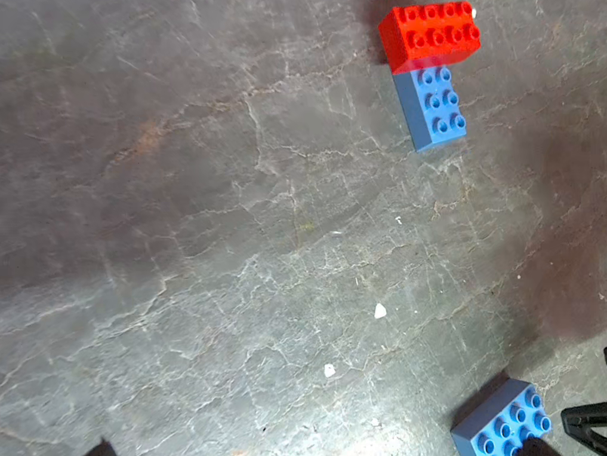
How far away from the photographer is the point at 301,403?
0.23 meters

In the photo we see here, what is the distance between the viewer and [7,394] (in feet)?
0.62

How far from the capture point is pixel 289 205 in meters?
0.25

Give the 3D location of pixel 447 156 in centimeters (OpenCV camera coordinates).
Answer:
(10.7, -5.0, 29.6)

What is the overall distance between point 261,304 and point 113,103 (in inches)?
5.10

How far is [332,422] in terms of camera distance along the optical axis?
9.37 inches

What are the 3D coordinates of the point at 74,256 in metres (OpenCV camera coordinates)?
(-0.113, 0.013, 0.205)

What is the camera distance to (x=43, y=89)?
210 millimetres

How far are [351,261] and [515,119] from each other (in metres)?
0.19

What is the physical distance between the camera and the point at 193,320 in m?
0.22

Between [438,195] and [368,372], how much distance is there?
0.13 metres

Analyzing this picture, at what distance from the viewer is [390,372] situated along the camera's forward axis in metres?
0.26

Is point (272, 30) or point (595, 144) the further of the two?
point (595, 144)

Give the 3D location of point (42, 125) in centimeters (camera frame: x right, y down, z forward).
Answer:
(-13.0, -4.8, 20.8)

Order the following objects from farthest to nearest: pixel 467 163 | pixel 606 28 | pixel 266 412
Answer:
pixel 606 28
pixel 467 163
pixel 266 412

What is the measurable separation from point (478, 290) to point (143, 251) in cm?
22.6

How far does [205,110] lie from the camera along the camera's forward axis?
0.777 ft

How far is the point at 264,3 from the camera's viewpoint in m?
0.26

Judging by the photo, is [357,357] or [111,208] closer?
[111,208]

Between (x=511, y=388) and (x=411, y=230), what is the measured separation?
0.412 feet

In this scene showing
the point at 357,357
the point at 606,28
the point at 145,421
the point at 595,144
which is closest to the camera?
the point at 145,421

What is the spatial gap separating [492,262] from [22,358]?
0.962 ft

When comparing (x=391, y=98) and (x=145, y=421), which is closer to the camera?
(x=145, y=421)
